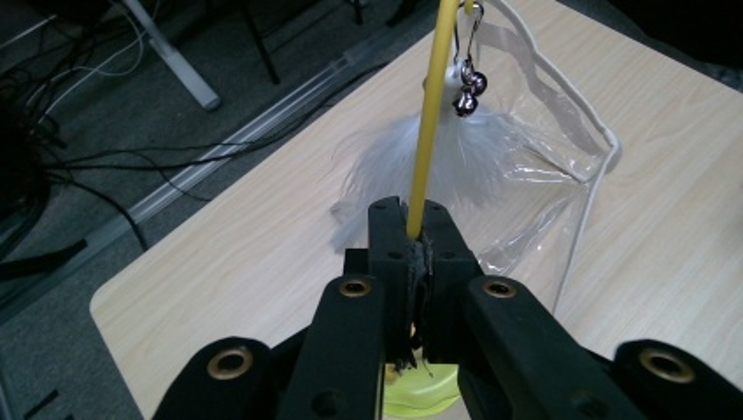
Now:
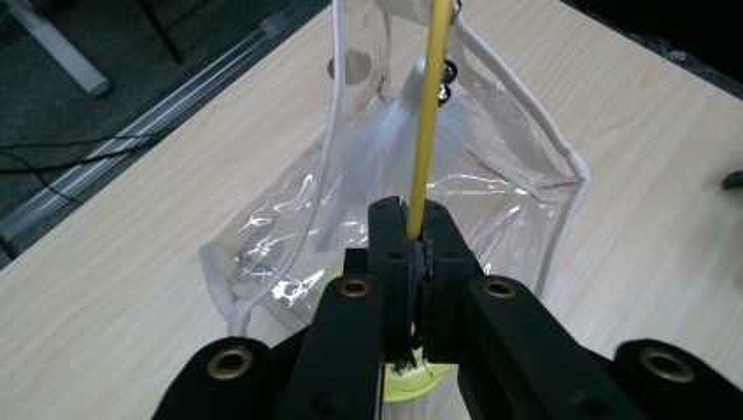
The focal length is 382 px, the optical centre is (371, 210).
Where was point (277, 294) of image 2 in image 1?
hidden
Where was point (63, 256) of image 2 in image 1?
[230, 211]
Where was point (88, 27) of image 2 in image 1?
[206, 54]
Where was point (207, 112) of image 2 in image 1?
[330, 115]
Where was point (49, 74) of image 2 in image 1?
[174, 92]
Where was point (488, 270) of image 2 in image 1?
[546, 240]
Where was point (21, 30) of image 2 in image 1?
[156, 57]
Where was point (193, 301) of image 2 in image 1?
[320, 247]
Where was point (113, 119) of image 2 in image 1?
[220, 129]
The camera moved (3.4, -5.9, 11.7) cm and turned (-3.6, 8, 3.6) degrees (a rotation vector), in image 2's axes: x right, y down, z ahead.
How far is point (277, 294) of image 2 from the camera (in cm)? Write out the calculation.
Same point in image 1: hidden, so can't triangulate
Depth ≈ 34.0 cm
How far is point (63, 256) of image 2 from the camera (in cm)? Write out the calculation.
Same point in image 1: (230, 211)
Lens distortion: small
Without the rotation = (230, 211) rotated by (3.6, -8, -3.6) degrees = (165, 197)
Parallax in x = 165 − 63 = 102 px
Pixels from centre = 165 − 371 = -206 px
Depth = (focal length × move right − pixels from centre × move ahead) ÷ parallax = (382 × 3.4 − (-206) × 11.7) ÷ 102 = (1298.8 − (-2410.2)) ÷ 102 = 3709 ÷ 102 = 36.4 cm
